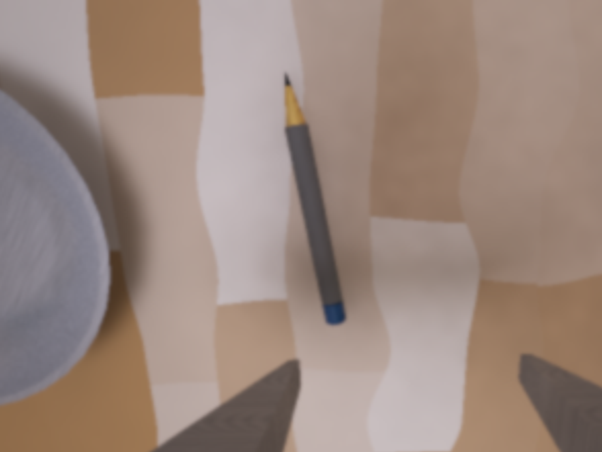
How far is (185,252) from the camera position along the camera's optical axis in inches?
7.37

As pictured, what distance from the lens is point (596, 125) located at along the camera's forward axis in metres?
0.153

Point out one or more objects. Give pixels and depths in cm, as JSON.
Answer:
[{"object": "pen", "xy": [312, 209], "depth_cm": 16.7}]

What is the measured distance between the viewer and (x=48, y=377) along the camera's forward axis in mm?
171

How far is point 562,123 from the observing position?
155 mm

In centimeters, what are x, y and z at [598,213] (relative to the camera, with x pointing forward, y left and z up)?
(15.7, -12.9, 0.6)

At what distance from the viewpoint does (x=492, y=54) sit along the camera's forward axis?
0.157m

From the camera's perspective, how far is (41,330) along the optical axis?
0.627ft

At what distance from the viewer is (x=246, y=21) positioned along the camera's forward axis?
171 millimetres

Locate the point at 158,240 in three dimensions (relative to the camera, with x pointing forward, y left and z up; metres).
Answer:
(0.188, 0.057, -0.008)

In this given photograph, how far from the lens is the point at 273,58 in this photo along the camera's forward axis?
171mm
